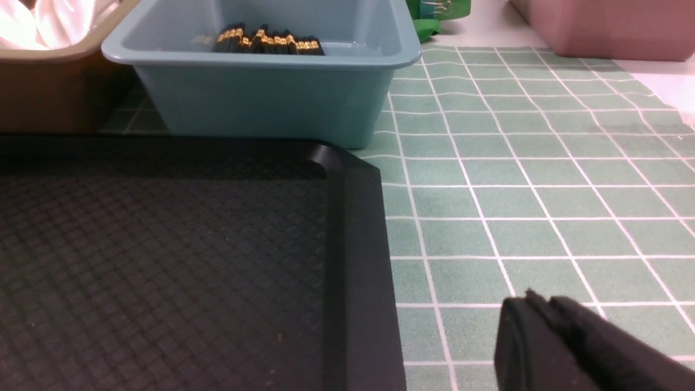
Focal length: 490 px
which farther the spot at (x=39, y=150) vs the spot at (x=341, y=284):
spot at (x=39, y=150)
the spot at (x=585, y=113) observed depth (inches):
19.3
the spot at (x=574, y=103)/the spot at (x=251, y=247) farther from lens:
spot at (x=574, y=103)
